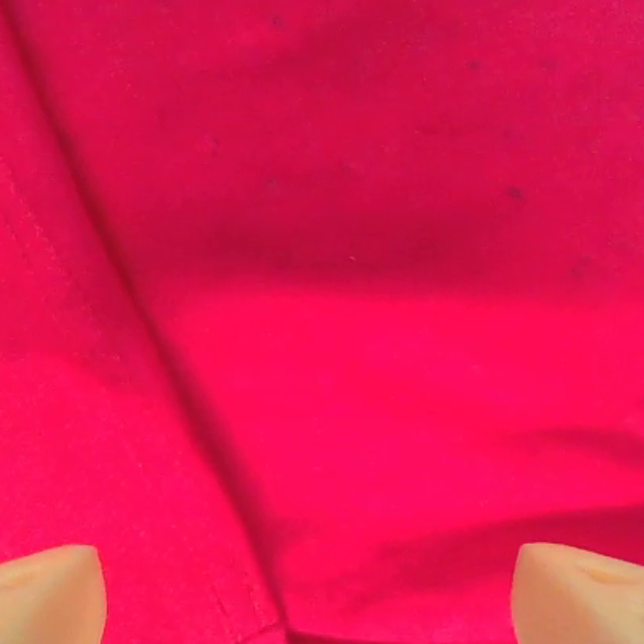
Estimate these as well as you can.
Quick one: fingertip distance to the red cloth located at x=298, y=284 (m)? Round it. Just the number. 0.06
